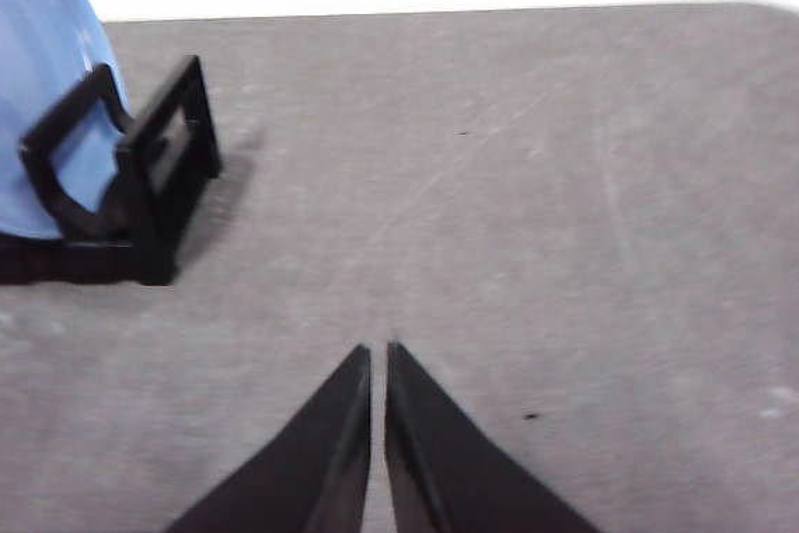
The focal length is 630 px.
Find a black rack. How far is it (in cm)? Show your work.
Pixel: (126, 240)
Edges: (68, 93), (68, 279)
Size in the image = 279 − 93 = 186 px
True size ≈ 9.8 cm
Depth = focal length × true size / size in the image = 630 × 9.8 / 186 = 33.2 cm
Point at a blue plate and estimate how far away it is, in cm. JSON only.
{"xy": [10, 32], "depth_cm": 35.6}
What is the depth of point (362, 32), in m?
0.64
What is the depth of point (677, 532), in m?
0.21
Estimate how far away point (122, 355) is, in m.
0.28
